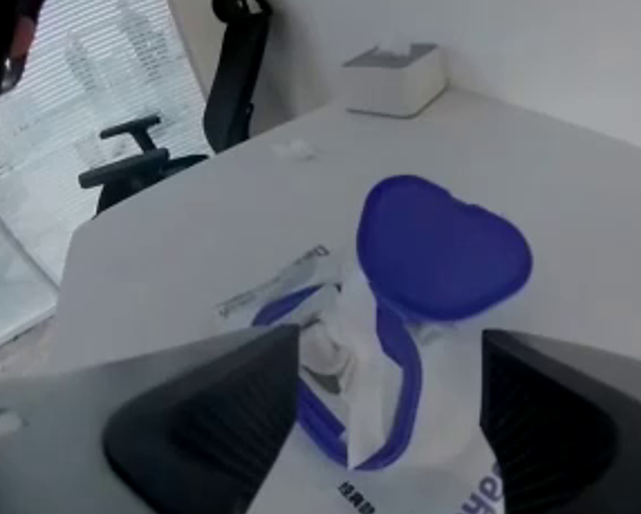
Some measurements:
Who's closer to the camera, the spot at pixel (x=440, y=84) or the spot at pixel (x=124, y=297)? Reply in plain English. The spot at pixel (x=124, y=297), by the look of it.
Can you tell how far the white wipe @ (x=337, y=364) is from the camera? [cm] Reply in plain English. It's about 16.9 cm away.
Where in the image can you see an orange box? No orange box in view, so I can't say.
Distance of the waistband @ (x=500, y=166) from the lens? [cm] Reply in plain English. I don't see the waistband anywhere in the frame.
Tell me how far into the scene the spot at pixel (x=595, y=268) sits, measured from the camera. [cm] Reply in plain English. About 19.5 cm.
